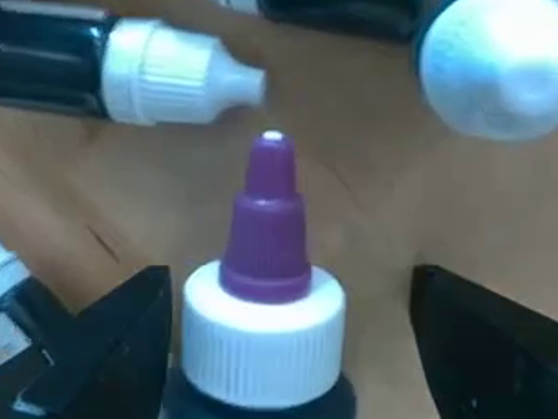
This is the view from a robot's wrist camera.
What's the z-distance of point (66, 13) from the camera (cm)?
9.5 cm.
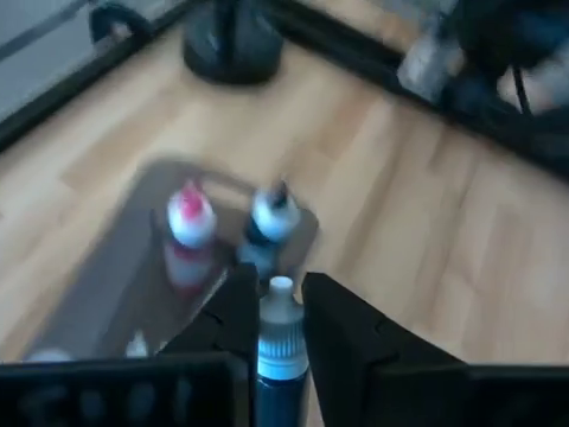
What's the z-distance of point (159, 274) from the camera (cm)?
32.1 cm.
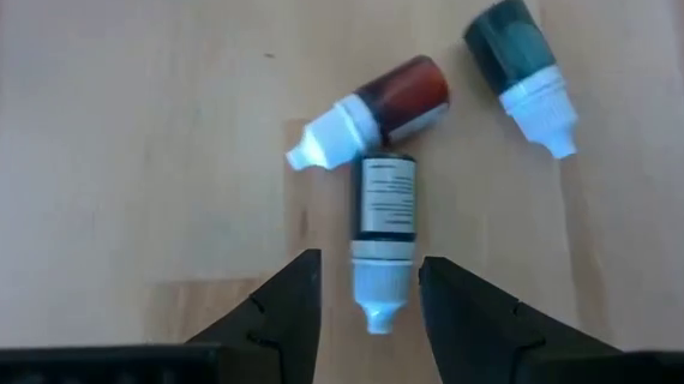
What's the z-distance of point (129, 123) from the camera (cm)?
11.1 cm.
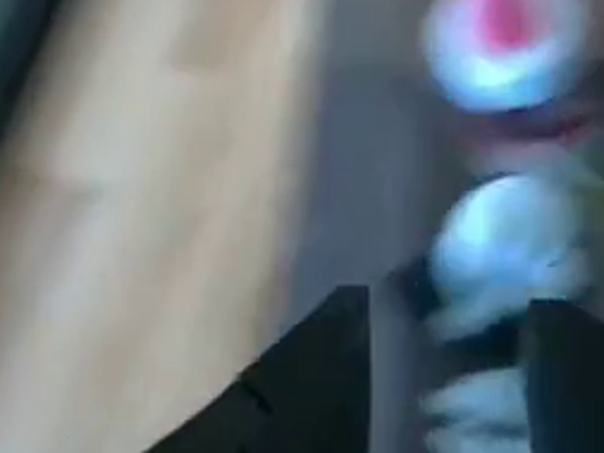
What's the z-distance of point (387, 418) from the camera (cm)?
24.6 cm.
